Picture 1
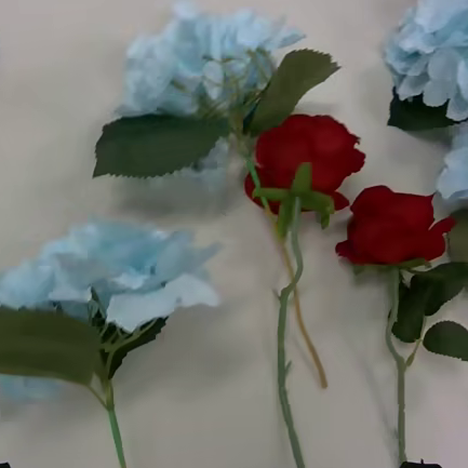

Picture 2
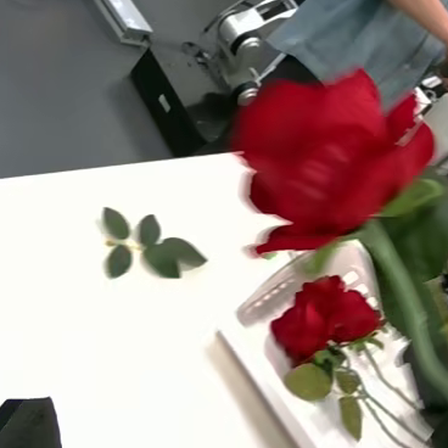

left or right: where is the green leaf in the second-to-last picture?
Left.
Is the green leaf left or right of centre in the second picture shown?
Right.
